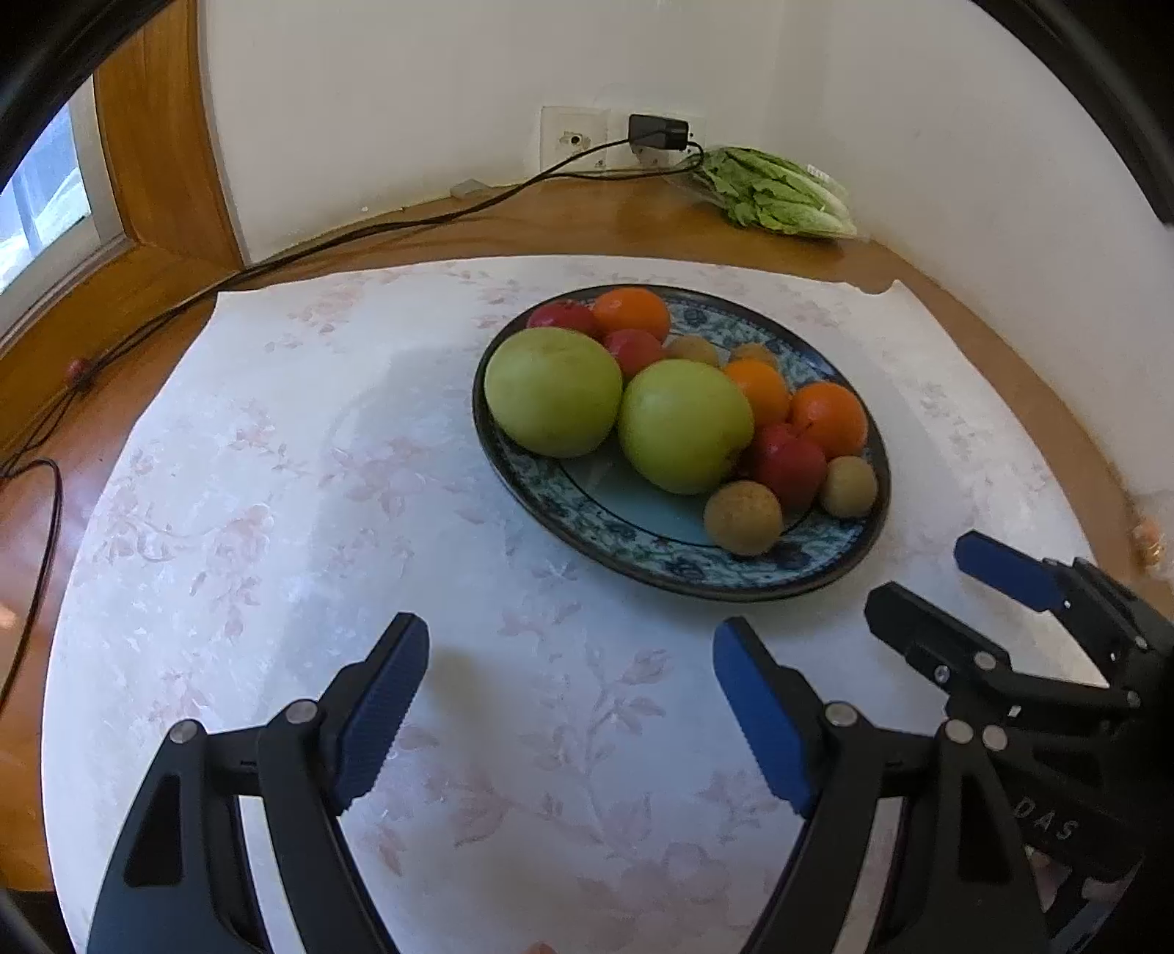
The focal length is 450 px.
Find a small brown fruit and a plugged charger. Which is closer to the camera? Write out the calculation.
Small brown fruit: at (743, 514), depth: about 13.1 cm
Plugged charger: at (646, 130), depth: about 39.0 cm
Comparison: 13.1 < 39.0
Closer: small brown fruit
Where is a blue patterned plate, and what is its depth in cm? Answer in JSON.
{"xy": [593, 501], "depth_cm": 15.2}
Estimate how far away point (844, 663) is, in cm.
12.8
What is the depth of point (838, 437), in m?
0.147
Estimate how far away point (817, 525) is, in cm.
15.1
